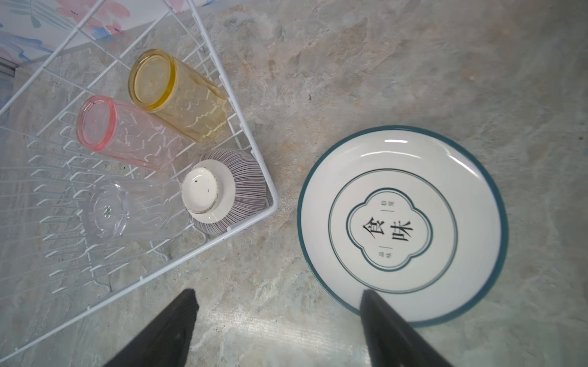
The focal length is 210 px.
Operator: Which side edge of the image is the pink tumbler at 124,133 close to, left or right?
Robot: Left.
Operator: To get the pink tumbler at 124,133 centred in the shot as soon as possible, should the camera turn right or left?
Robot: Left.
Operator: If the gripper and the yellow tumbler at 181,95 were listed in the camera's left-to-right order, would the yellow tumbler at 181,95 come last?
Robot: No.
